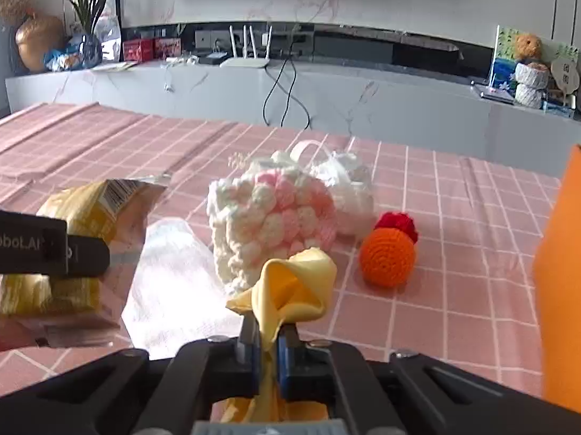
Is a gripper opening of 0.07 m too small to fit around the orange crochet ball?
[A] No
[B] Yes
=> A
Okay, so there's the yellow cloth near x=293, y=289. Is the orange crochet ball farther from the camera than that, or closer?
[A] farther
[B] closer
=> A
Which direction, right or left, would a robot push the packet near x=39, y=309 to get it to the yellow cloth near x=293, y=289?
[A] left
[B] right
=> B
Relative to the orange crochet ball, is the packet on the left or the right in the image?
[A] left
[B] right
=> A
Does the orange crochet ball lie farther from the camera than the packet, or closer to it?
[A] closer
[B] farther
=> B
